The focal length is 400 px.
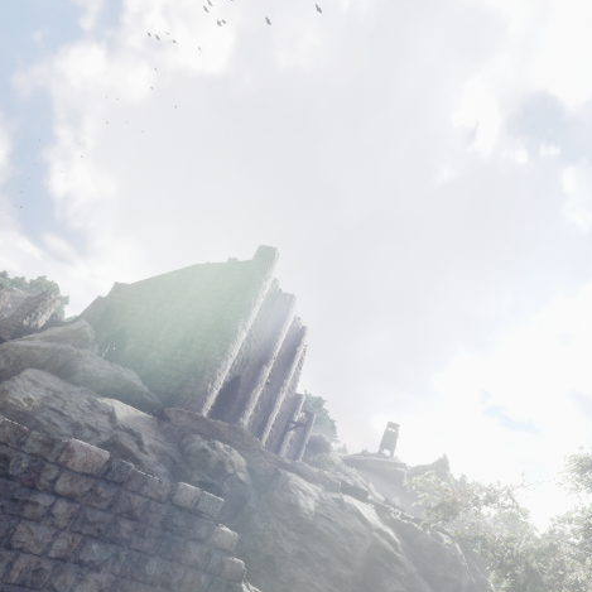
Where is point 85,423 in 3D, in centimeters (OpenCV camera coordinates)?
(-745, 465, 1482)

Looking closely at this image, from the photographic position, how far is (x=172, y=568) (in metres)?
7.26

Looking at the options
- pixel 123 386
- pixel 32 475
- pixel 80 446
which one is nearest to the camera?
pixel 32 475

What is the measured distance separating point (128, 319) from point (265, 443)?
45.3ft

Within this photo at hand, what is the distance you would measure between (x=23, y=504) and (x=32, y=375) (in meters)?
10.8

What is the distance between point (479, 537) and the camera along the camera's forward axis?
25.2 ft

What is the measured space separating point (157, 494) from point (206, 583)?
207 centimetres

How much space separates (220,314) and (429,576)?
696 inches

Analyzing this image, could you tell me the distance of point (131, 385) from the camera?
19.4 metres

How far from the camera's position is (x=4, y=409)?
45.8 ft

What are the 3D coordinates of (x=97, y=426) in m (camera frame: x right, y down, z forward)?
(-7.05, 4.77, 14.85)

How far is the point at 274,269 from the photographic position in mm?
27416

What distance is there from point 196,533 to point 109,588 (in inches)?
62.2

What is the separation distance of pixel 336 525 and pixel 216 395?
11.0 m

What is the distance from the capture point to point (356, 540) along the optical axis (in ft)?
48.8

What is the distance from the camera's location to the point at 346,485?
20952 millimetres

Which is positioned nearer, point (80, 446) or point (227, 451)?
point (80, 446)

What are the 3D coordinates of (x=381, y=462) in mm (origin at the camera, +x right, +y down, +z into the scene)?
(16790, 32789, 74804)

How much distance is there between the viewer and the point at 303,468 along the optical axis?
1829cm

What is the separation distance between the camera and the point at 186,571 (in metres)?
7.39

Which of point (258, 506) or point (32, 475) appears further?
point (258, 506)

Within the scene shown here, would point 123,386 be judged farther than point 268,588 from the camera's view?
Yes

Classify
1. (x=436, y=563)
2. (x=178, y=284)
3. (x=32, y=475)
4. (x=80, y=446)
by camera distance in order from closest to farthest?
(x=32, y=475), (x=80, y=446), (x=436, y=563), (x=178, y=284)
